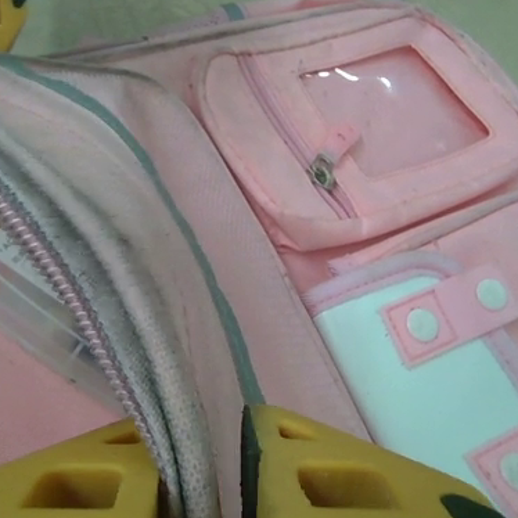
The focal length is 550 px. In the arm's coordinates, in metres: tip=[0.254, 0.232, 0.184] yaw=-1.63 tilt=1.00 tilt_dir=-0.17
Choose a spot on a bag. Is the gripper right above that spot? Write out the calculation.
Bag: at (299, 205)
Spot straight below the gripper: (167, 483)
Offset right in the picture ≈ 0.049 m
Offset up in the picture ≈ 0.104 m
Picture right, in the arm's axes = (cos(yaw), sin(yaw)) = (cos(-1.63), sin(-1.63)) = (-0.059, -0.998)
Picture up, in the arm's axes = (-sin(yaw), cos(yaw)) = (0.998, -0.059)
Move = offset right · picture right + offset up · picture up = 0.049 · (-0.059, -0.998) + 0.104 · (0.998, -0.059) = (0.101, -0.055) m
Target = tip + move = (0.254, 0.232) + (0.101, -0.055) = (0.355, 0.177) m
Distance to move = √(0.101² + (-0.055)²) = 0.115 m
Lined up (within 0.02 m)? 0.115 ≥ 0.02, so no
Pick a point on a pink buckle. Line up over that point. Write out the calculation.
Pink buckle: at (468, 305)
Spot straight below the gripper: (167, 483)
Offset right in the picture ≈ 0.114 m
Offset up in the picture ≈ 0.066 m
Picture right, in the arm's axes = (cos(yaw), sin(yaw)) = (cos(-1.63), sin(-1.63)) = (-0.059, -0.998)
Picture up, in the arm's axes = (-sin(yaw), cos(yaw)) = (0.998, -0.059)
Move = offset right · picture right + offset up · picture up = 0.114 · (-0.059, -0.998) + 0.066 · (0.998, -0.059) = (0.059, -0.118) m
Target = tip + move = (0.254, 0.232) + (0.059, -0.118) = (0.313, 0.114) m
Distance to move = √(0.059² + (-0.118)²) = 0.132 m
Lined up before the move (within 0.02 m)? 0.132 ≥ 0.02, so no
